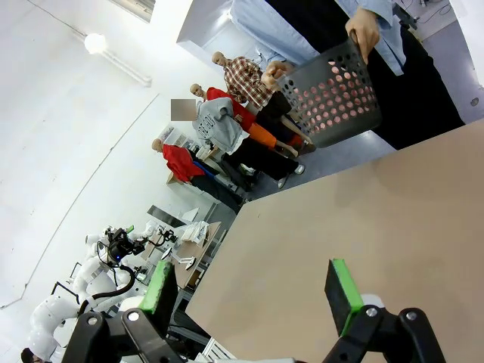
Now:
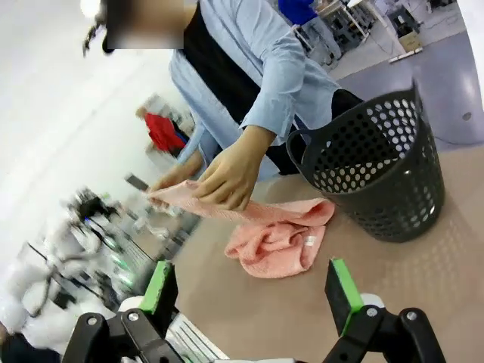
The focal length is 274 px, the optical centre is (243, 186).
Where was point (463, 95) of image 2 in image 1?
[467, 82]
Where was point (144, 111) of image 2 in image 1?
[159, 143]
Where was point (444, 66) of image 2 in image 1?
[445, 56]
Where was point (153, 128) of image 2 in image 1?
[170, 159]
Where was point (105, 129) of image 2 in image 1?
[124, 165]
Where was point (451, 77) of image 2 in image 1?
[453, 66]
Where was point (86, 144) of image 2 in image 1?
[106, 181]
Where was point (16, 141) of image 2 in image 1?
[36, 182]
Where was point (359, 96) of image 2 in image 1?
hidden
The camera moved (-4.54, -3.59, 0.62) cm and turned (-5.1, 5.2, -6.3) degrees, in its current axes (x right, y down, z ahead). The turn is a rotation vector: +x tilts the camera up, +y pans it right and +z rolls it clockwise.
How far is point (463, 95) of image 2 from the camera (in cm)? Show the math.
Match in image 1: (467, 82)
Lens distortion: too large to triangulate
Depth ≈ 149.3 cm
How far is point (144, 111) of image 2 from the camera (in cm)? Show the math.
Match in image 1: (159, 143)
Lens distortion: too large to triangulate
Depth ≈ 365.3 cm
